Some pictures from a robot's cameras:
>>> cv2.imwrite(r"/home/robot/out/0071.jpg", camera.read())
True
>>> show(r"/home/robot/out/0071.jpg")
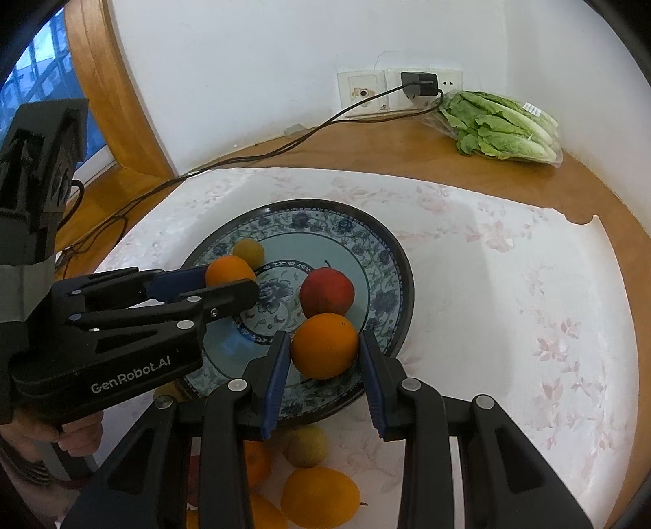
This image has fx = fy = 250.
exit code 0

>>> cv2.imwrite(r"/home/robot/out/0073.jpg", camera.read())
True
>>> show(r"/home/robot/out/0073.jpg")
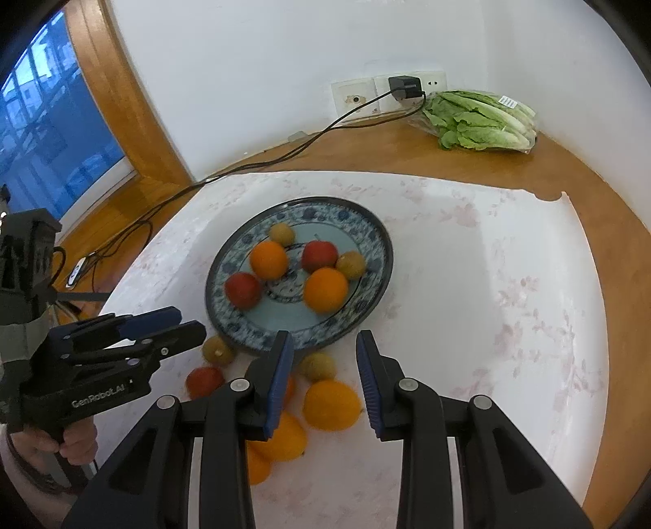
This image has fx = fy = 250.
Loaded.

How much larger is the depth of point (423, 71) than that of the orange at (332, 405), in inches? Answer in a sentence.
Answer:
Point (423, 71) is more remote from the camera than the orange at (332, 405) by 9.5in.
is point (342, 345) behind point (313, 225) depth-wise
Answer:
No.
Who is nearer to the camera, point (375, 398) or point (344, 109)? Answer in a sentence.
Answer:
Looking at point (375, 398) and point (344, 109), the camera sits closer to point (375, 398).
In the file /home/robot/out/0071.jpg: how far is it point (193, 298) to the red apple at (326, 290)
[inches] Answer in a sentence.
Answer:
The red apple at (326, 290) lies at a distance from point (193, 298) of about 2.7in.
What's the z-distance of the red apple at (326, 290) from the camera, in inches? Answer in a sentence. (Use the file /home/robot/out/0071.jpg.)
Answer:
The red apple at (326, 290) has a depth from the camera of 5.3in.
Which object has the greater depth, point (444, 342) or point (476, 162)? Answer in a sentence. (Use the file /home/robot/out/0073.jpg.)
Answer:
Between point (444, 342) and point (476, 162), the object deeper in the scene is point (476, 162).
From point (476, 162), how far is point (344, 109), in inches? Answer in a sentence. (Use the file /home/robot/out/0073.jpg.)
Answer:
The real-world distance between point (476, 162) and point (344, 109) is approximately 11.0in.
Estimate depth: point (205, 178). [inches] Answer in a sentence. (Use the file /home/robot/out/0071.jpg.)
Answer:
Measured from the camera, point (205, 178) is 13.4in away.
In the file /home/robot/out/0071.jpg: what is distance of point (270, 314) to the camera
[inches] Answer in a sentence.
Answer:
The z-distance from the camera to point (270, 314) is 6.4in.
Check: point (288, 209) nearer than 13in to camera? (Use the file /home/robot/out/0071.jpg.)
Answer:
Yes.
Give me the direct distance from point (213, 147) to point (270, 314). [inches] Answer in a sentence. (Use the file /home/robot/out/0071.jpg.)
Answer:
Taking depth into account, point (213, 147) and point (270, 314) are 14.7in apart.
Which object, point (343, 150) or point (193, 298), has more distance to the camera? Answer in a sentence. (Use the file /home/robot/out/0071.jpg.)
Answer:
Of the pair point (343, 150) and point (193, 298), the one farther out is point (343, 150).
